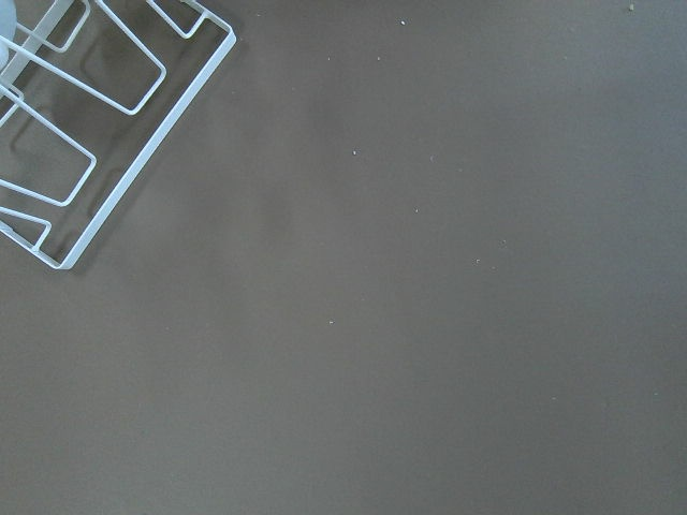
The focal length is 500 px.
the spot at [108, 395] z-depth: 36.9 centimeters
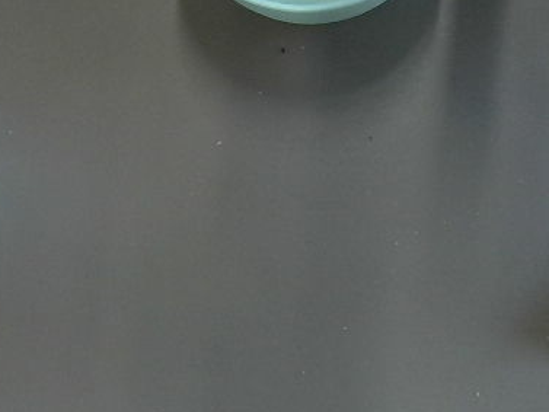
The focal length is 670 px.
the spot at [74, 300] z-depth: 35.1 centimeters
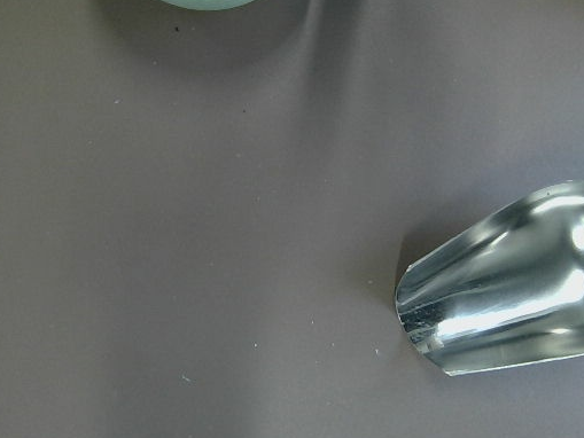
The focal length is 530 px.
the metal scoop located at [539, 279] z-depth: 29.9 centimeters
